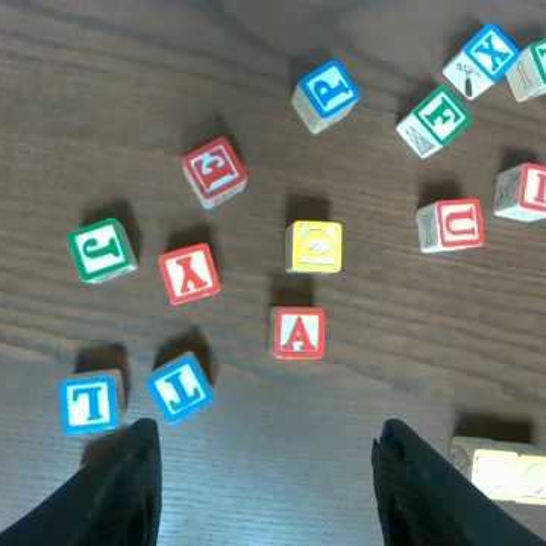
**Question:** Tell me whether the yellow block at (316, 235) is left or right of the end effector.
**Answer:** right

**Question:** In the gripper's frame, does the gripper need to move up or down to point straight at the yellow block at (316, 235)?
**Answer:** down

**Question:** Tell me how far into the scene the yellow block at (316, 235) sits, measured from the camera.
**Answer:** 11.8 inches

